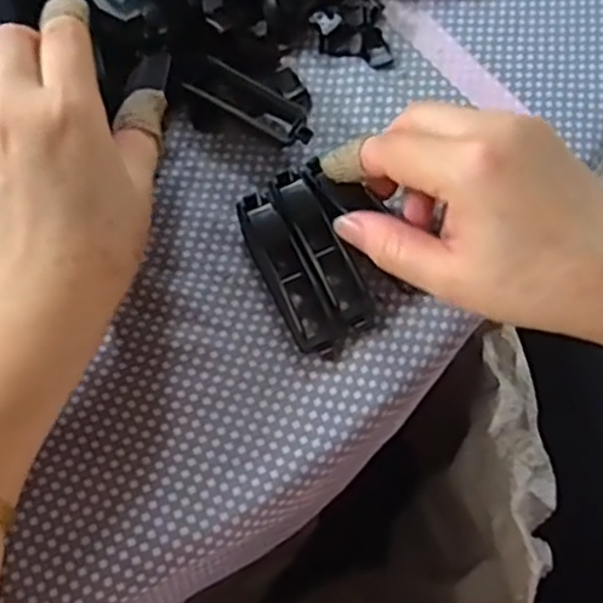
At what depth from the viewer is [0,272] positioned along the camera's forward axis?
261 mm

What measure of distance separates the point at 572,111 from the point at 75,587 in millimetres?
297

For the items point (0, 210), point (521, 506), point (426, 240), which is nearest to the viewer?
point (0, 210)

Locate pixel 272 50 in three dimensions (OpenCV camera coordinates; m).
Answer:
(-0.014, -0.120, 0.359)

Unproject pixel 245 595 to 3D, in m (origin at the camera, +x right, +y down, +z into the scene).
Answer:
(-0.046, 0.239, 0.628)

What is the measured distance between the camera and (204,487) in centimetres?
29.8

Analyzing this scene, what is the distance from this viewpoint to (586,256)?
0.846ft

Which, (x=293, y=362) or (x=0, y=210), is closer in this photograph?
(x=0, y=210)

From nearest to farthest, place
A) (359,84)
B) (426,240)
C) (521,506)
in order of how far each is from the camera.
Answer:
1. (426,240)
2. (359,84)
3. (521,506)

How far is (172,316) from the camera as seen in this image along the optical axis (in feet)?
1.04

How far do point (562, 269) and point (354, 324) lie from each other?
93 millimetres

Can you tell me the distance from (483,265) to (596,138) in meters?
0.13

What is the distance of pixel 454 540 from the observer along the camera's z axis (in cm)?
57.4

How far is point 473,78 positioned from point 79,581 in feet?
0.91

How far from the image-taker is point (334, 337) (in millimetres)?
318

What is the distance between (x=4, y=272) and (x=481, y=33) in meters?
0.25

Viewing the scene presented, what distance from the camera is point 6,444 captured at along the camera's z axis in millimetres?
256

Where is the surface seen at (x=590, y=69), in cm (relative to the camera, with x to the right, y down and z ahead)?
(13.9, -11.2, 36.4)

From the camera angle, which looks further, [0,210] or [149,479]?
[149,479]

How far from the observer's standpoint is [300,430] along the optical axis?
1.003ft

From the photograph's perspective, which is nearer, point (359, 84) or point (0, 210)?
point (0, 210)

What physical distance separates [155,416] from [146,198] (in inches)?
3.44

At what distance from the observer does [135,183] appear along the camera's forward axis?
28.9cm
